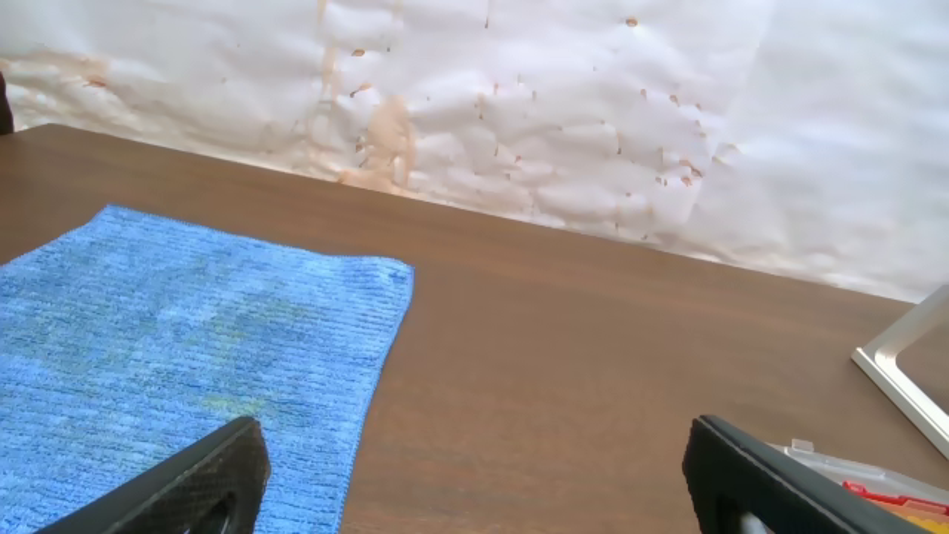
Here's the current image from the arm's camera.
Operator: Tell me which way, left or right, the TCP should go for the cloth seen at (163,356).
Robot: left
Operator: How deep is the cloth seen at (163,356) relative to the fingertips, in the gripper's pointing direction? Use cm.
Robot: approx. 17.5 centimeters
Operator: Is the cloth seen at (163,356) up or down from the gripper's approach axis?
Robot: down
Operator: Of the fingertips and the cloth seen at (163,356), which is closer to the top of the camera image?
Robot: the cloth seen at (163,356)
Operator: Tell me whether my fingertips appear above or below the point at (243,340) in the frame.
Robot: below
